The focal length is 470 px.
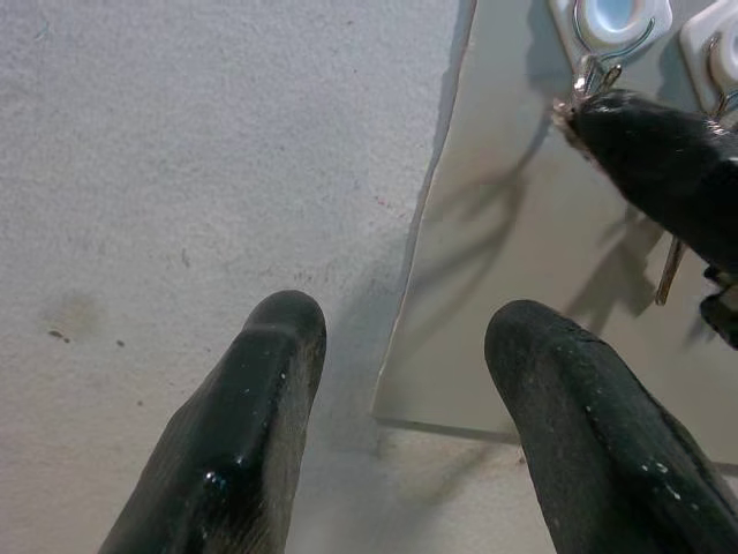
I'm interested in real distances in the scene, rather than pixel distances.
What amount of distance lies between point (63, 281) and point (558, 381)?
8.24 inches

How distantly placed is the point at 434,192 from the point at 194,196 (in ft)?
0.331

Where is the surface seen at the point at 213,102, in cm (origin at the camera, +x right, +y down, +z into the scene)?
(-6.3, -7.0, 18.0)

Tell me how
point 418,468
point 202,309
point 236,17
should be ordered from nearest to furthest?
1. point 236,17
2. point 202,309
3. point 418,468

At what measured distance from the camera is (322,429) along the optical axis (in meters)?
0.238

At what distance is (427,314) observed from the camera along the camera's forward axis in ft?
0.718

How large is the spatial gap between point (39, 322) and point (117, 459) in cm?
8.1

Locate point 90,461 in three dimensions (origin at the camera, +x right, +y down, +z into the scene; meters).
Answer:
(-0.145, 0.092, 0.236)

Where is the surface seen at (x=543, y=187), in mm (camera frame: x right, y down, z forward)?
(73, -40, 200)

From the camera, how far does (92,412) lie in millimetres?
226

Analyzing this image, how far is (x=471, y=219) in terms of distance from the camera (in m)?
0.204

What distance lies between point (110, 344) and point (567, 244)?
21.4 cm

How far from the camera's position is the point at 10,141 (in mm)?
179

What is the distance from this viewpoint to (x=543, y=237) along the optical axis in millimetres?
207

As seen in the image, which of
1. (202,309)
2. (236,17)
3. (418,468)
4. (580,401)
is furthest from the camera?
(418,468)

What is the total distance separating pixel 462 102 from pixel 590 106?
0.173ft

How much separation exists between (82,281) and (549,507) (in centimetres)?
20.4

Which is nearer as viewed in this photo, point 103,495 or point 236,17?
point 236,17

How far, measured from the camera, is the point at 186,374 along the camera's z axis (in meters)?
0.222

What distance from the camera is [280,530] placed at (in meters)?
0.067

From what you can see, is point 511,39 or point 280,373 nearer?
point 280,373

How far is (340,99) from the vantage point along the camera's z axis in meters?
0.184
